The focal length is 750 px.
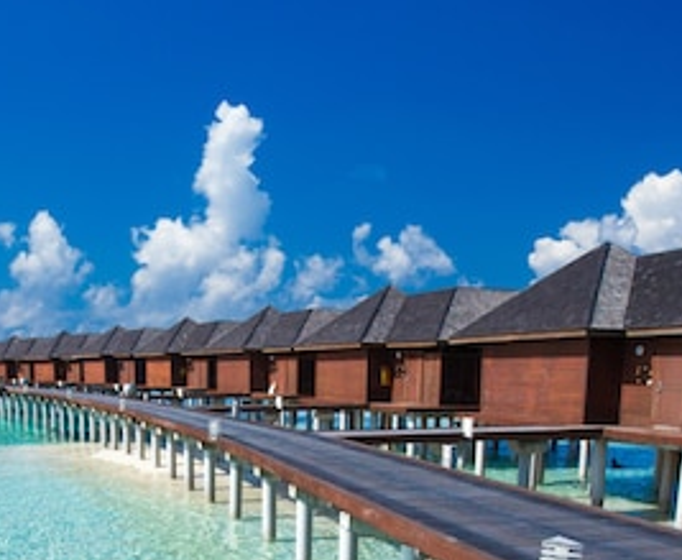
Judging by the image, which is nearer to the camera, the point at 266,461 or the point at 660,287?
the point at 266,461

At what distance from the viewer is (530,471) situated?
18.9 m

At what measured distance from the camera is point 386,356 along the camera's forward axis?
87.8 feet

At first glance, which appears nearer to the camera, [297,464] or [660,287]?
[297,464]

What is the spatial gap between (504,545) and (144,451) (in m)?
23.2

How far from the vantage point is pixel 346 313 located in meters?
28.6

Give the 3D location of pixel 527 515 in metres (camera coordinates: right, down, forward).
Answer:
(2.36, 3.10, 9.90)

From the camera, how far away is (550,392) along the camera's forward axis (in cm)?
1982

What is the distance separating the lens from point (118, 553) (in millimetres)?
14948

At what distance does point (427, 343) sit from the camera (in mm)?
23722

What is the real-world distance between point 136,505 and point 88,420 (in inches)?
786

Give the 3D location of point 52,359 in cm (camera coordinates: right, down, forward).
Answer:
(-2307, 651, 5661)

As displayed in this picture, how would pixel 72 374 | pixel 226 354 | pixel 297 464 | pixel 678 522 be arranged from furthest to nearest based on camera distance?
pixel 72 374
pixel 226 354
pixel 678 522
pixel 297 464

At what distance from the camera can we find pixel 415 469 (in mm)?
13574

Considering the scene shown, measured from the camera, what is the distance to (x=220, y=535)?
16.8 m

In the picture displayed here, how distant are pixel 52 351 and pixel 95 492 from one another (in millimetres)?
38750

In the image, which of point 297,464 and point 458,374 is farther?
point 458,374

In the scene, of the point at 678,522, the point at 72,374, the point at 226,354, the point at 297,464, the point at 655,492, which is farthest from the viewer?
the point at 72,374

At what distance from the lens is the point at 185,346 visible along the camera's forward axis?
40334mm

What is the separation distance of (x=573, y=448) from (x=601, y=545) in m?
24.9

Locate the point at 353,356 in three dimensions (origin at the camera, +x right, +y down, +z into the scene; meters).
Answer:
(0.32, 2.89, 26.98)

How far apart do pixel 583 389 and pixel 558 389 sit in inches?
32.3

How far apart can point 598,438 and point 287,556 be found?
7.96 m
